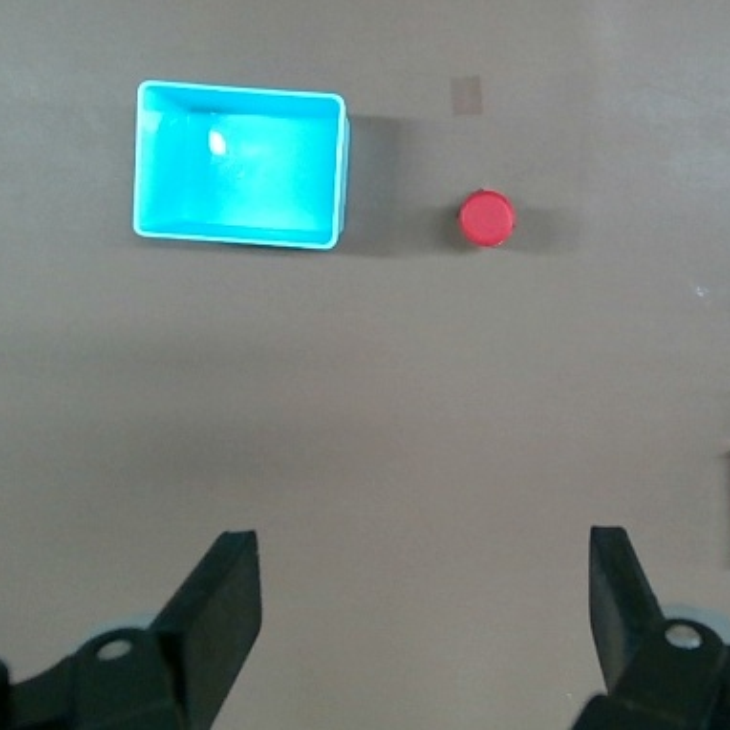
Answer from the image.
the red button along-axis offset from the fingertips	14 in
wrist cam up-down from the tool axis to the red button	Up 3 in
